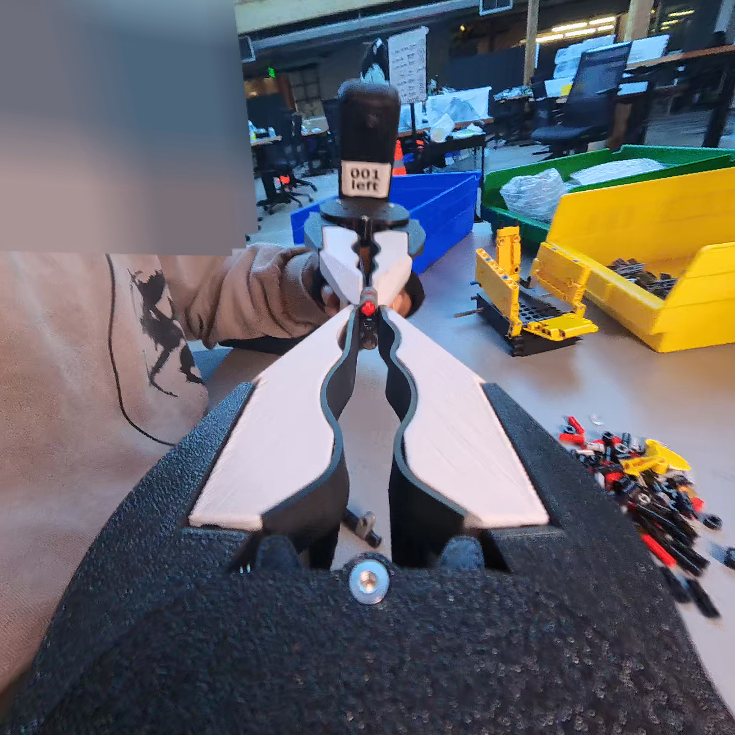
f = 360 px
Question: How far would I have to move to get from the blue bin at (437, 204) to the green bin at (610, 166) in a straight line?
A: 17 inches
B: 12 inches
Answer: B

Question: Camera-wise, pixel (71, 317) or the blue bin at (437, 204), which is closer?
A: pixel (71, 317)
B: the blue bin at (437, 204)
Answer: A

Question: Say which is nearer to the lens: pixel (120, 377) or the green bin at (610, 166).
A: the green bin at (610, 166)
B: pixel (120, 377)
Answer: B

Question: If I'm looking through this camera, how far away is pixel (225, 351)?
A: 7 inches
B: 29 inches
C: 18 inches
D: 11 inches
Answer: C

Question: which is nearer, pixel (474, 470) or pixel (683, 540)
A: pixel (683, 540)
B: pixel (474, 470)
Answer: B

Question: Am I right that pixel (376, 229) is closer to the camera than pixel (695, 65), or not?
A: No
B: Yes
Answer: B

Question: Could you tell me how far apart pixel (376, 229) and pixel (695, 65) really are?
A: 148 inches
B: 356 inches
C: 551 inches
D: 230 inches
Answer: A

